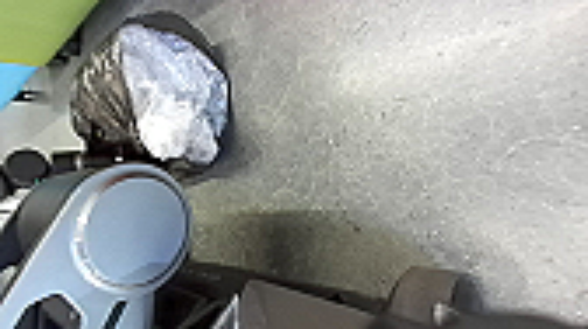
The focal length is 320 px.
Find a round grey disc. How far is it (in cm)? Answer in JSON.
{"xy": [134, 232], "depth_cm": 30.5}
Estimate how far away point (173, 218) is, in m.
0.334
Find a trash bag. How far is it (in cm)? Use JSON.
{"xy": [148, 103], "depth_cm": 49.3}
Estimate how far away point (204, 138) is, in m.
0.538
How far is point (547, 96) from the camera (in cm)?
32.0
